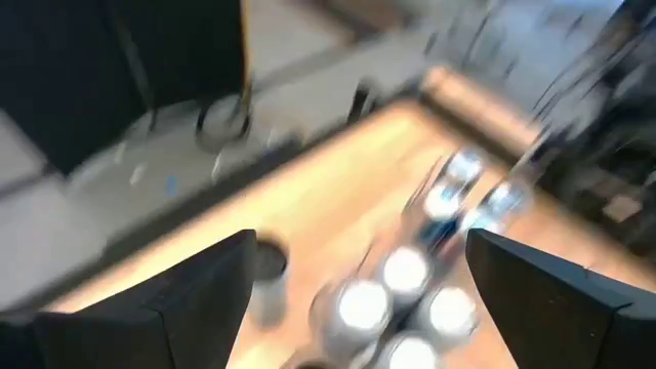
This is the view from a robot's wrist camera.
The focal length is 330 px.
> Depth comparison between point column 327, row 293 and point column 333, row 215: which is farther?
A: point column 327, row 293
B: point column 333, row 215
B
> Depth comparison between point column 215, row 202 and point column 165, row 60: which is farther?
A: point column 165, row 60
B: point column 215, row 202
A
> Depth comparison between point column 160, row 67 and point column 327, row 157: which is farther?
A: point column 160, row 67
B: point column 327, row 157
A
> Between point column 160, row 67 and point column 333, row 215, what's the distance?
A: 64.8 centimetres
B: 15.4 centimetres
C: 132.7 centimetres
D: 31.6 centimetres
C
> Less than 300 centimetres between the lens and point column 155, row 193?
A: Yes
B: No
A
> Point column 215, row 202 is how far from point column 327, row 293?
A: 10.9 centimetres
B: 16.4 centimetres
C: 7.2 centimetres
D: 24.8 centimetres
D
